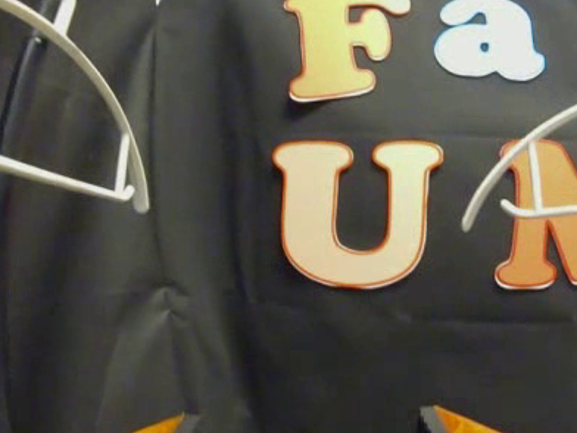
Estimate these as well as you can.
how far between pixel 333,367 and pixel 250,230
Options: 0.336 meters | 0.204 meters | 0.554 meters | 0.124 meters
0.336 meters
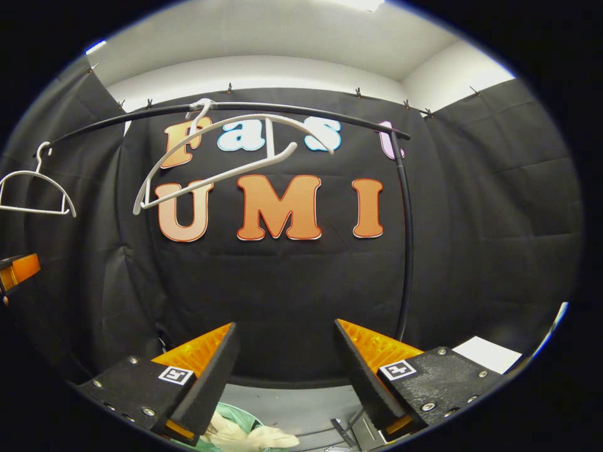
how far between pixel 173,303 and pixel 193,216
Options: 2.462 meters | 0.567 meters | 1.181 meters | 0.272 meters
0.567 meters
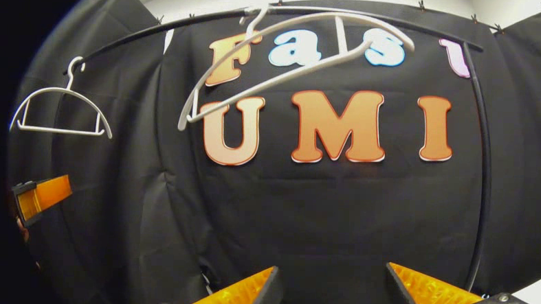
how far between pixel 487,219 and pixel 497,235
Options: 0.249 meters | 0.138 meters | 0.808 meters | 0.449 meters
0.808 meters
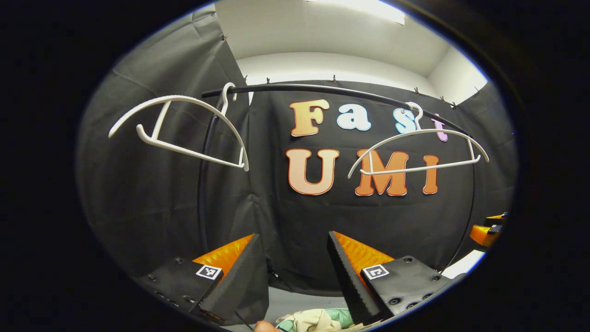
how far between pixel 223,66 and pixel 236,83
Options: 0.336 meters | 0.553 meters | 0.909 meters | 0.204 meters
0.204 meters
